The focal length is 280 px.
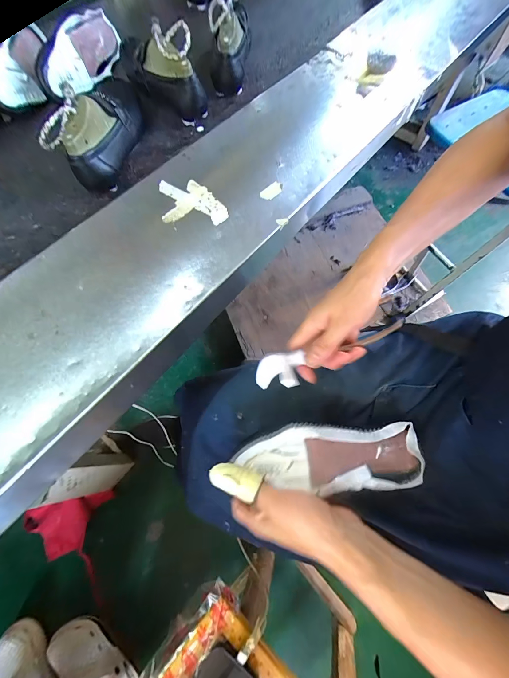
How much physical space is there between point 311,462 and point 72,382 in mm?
281

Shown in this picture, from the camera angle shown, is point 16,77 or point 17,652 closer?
point 16,77

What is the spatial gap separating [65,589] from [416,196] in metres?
1.223

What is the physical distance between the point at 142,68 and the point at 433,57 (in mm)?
562

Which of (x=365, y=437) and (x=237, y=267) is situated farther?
(x=237, y=267)

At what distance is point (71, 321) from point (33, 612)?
0.925 metres

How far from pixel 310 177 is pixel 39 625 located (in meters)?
1.238

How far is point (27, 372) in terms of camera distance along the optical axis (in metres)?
0.325

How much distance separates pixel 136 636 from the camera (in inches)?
29.81

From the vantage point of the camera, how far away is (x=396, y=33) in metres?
0.626

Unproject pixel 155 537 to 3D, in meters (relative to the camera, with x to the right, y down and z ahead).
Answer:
(-0.282, 0.576, 0.808)

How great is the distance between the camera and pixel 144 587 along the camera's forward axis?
2.649 feet

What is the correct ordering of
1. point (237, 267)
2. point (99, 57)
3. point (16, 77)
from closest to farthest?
point (237, 267) → point (16, 77) → point (99, 57)

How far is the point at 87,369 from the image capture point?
324 millimetres

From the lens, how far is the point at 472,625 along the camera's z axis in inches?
7.99

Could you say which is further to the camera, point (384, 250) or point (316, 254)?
point (316, 254)

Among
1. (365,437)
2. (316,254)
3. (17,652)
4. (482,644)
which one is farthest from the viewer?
(316,254)

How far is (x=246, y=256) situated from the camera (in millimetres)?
383

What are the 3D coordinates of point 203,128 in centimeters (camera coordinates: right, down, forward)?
(-9.5, -39.7, 53.7)

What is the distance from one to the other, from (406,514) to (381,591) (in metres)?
0.143

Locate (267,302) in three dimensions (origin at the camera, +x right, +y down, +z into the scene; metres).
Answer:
(0.051, -0.130, 1.022)

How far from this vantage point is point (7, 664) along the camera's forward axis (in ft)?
2.201

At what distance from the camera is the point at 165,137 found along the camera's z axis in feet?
1.715
